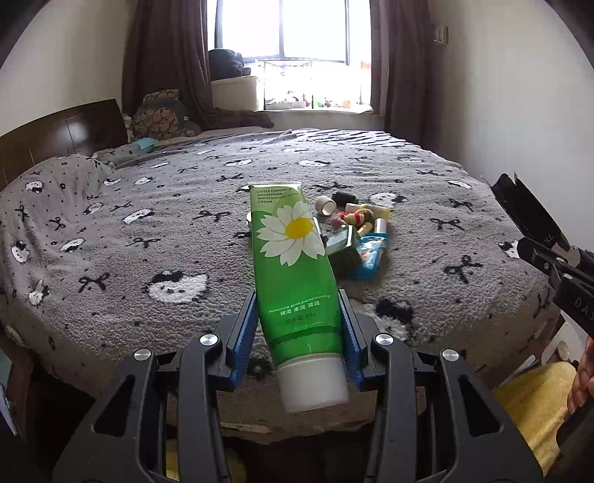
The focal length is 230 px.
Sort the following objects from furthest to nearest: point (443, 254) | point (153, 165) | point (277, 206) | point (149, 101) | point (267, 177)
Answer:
point (149, 101)
point (153, 165)
point (267, 177)
point (443, 254)
point (277, 206)

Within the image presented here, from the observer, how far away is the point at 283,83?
193.9 cm

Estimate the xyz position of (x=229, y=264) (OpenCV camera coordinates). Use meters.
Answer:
(-0.097, 0.036, 0.316)

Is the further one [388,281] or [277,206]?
[388,281]

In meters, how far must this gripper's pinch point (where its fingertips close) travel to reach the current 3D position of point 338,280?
0.16

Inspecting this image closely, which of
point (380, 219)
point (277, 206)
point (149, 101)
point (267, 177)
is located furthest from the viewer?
point (149, 101)

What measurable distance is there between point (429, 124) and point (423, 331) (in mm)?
1974

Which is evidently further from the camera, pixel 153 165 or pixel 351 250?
pixel 153 165

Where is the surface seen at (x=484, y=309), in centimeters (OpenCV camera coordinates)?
(25.2, 9.5, 22.0)

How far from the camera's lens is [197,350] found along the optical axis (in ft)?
0.23

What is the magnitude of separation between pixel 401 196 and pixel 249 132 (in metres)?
1.25

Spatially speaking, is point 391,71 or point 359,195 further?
point 391,71

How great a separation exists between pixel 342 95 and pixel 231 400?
266.3cm

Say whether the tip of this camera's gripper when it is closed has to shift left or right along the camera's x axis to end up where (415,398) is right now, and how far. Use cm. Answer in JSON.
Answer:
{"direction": "right", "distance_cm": 3.4}

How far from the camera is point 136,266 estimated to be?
0.31 m

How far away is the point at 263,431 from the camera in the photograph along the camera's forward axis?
0.15 meters

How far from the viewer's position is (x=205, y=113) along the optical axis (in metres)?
1.46

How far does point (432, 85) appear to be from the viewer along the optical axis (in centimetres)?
135.5

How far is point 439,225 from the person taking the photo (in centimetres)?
38.6

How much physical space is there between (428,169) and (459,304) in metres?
0.60

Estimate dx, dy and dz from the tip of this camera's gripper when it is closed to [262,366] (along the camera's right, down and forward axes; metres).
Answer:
(-0.035, 0.093, 0.071)

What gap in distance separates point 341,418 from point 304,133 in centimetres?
133.8

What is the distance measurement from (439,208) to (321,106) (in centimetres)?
222.0

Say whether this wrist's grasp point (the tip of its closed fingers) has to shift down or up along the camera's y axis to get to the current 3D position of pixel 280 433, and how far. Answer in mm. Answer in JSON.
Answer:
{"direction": "down", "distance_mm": 144}

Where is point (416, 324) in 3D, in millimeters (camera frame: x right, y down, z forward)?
(135, 98, 222)

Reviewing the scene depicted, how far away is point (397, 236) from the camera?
0.37m

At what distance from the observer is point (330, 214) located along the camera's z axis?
42.6cm
